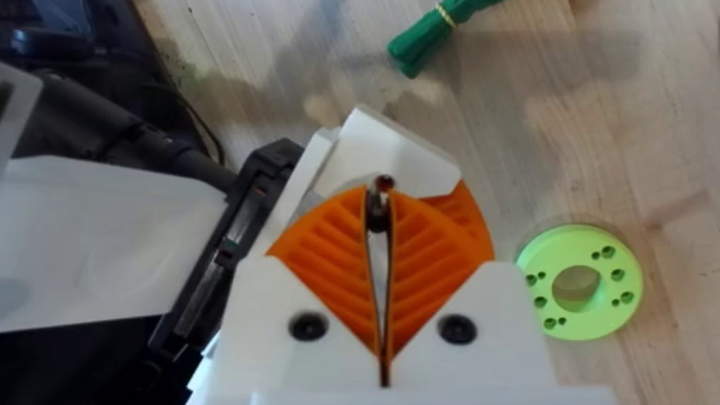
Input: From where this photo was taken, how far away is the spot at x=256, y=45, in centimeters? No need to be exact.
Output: Approx. 39 centimeters
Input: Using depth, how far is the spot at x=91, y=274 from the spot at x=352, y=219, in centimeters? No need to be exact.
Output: Approx. 9 centimeters
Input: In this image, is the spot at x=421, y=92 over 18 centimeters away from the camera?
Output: Yes
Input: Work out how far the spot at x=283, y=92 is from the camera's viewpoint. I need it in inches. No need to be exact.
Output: Approx. 15 inches
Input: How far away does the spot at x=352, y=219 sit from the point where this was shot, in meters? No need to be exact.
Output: Approx. 0.16 meters
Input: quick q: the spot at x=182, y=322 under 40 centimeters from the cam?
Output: Yes
